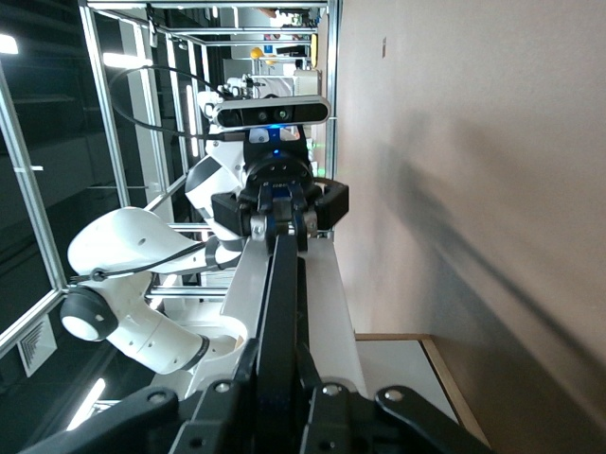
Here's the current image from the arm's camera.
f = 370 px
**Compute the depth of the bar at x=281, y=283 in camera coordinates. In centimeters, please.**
18.3

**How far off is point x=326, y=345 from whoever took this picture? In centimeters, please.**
18.0

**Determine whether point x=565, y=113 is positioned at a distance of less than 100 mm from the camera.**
No.

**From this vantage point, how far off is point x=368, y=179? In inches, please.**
29.8

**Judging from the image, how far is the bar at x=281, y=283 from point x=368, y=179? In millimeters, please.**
605

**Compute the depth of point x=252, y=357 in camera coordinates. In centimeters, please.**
14.0

